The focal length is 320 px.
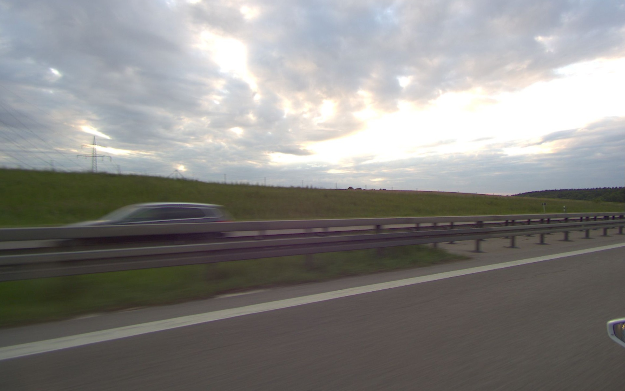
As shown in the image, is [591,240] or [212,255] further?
[591,240]

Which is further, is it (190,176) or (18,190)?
(190,176)

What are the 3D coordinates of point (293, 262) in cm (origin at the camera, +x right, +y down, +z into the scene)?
(-46, 130, 672)

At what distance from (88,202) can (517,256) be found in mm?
23004

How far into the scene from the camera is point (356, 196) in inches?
1472

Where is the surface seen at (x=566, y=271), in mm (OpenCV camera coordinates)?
(5522, 1555, 7030)

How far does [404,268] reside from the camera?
7069 mm

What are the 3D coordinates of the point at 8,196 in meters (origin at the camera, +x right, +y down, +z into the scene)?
(-19.10, -0.06, 20.00)

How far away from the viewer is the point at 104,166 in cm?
2927

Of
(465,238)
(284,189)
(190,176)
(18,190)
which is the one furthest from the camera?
(284,189)

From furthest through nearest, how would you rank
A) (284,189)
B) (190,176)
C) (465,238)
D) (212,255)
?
(284,189) > (190,176) > (465,238) > (212,255)

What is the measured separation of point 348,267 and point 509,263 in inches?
167

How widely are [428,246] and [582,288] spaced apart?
12.3 ft

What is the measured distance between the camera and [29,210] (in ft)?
61.4

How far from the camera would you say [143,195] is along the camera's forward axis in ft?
80.9

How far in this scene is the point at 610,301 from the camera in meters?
4.99

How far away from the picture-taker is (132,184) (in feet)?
85.9

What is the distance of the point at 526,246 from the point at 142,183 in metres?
25.4

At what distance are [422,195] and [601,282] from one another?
4352cm

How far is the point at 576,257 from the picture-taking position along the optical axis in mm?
8696

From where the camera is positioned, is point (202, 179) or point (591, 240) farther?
point (202, 179)

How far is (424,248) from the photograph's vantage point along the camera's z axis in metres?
8.79

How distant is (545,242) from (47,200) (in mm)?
27748
